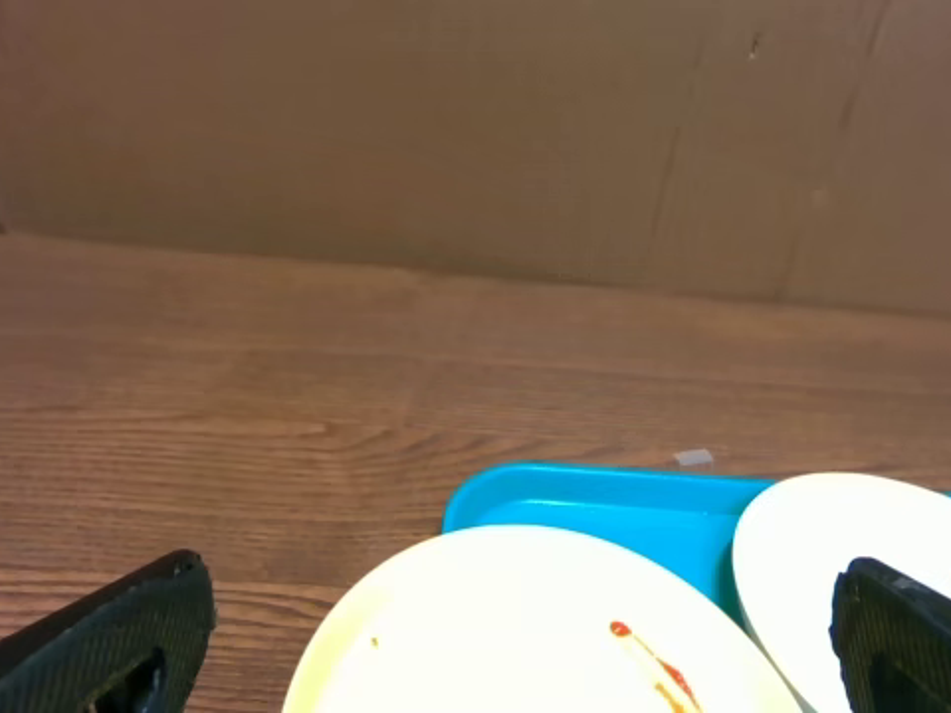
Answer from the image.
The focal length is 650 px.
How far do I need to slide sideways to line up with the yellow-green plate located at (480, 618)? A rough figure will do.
18 millimetres left
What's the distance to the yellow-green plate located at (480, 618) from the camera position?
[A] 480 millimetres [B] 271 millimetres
[B] 271 millimetres
